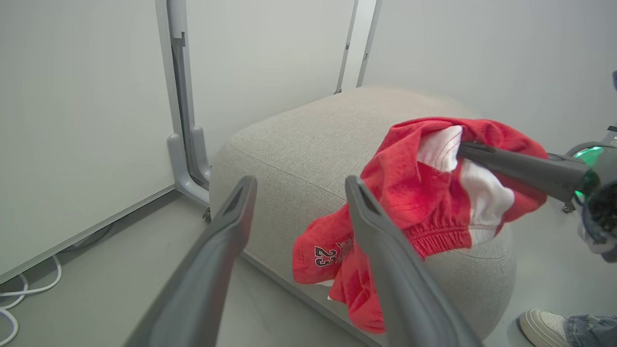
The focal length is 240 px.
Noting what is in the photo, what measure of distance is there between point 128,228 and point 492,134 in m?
0.837

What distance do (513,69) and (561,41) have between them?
7.30 inches

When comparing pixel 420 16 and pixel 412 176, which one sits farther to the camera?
pixel 420 16

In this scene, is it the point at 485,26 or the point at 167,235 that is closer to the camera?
the point at 167,235

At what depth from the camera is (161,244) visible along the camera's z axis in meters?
0.630

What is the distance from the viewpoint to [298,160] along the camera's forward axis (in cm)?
41.3

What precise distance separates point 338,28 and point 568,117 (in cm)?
116.3

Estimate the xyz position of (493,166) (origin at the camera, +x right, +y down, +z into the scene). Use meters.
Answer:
(0.137, 0.001, 0.171)

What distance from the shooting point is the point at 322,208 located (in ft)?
1.196

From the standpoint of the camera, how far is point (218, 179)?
18.91 inches

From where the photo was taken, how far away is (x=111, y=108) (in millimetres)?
502

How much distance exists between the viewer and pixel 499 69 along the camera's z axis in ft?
3.485

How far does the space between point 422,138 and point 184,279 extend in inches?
7.21

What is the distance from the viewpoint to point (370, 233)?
7.3cm

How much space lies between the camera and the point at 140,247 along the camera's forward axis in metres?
0.611

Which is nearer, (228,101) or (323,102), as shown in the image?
(323,102)

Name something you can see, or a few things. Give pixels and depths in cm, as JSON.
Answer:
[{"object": "sofa", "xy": [298, 139], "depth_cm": 46.1}, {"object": "bunched garment", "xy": [414, 193], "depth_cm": 17.6}]

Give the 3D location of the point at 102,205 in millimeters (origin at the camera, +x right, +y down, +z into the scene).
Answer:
(-503, 97, 556)
